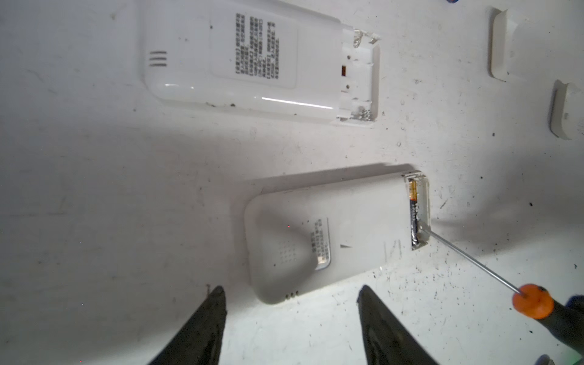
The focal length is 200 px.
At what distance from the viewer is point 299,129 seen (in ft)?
0.40

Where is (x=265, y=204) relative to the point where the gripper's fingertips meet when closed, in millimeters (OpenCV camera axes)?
(-12, -38, 10)

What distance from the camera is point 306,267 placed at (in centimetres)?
11.1

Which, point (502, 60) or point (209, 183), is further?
point (502, 60)

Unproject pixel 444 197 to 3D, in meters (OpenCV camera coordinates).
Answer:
(0.126, 0.015, 0.168)

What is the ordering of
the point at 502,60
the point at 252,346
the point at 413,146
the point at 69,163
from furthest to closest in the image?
the point at 502,60, the point at 413,146, the point at 252,346, the point at 69,163

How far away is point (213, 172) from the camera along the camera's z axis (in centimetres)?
10.8

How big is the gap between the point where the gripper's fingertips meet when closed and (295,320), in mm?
46

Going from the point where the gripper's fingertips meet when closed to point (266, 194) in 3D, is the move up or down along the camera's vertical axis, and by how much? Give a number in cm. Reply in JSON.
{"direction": "up", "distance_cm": 4.3}

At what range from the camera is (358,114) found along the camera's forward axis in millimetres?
124

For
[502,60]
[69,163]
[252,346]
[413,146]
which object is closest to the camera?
[69,163]

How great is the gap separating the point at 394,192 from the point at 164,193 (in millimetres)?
133

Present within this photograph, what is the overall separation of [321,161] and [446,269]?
0.476ft

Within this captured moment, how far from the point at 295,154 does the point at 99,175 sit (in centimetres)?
9.4

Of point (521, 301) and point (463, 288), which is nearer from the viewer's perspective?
point (521, 301)

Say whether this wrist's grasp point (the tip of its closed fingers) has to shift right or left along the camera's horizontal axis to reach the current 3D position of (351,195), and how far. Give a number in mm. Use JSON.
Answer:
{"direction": "right", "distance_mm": 37}

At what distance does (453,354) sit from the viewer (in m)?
0.18

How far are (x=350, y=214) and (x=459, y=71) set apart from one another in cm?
15.4

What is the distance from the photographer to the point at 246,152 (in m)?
0.11

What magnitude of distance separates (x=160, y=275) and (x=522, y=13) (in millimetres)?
363

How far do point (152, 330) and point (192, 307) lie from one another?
1.9 cm

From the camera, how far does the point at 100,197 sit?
92 millimetres

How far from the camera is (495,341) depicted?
0.20 metres

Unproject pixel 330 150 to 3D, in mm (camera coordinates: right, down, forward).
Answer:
(25, -16, 130)

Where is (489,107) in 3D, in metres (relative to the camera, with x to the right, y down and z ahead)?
(0.179, -0.059, 0.184)

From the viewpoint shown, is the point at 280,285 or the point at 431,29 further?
the point at 431,29

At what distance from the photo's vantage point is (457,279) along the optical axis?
0.585ft
